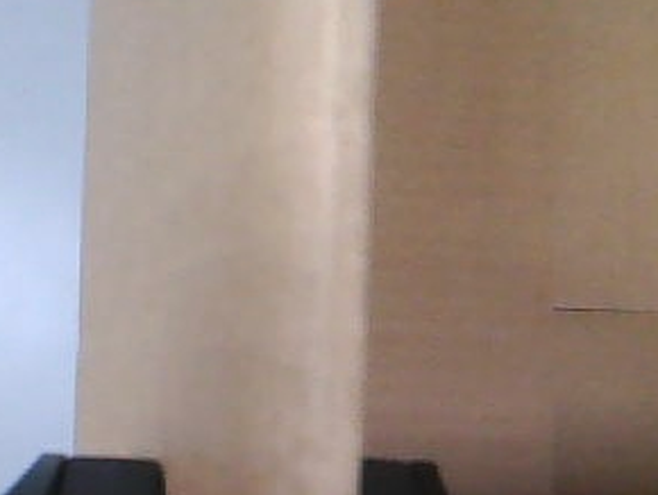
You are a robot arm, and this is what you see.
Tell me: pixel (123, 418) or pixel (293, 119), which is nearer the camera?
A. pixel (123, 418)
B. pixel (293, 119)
B

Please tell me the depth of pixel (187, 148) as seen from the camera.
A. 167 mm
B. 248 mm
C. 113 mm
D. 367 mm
C

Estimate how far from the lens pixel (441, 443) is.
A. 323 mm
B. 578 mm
A

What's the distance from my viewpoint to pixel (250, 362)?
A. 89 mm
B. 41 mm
A

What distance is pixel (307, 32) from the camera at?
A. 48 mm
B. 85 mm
B

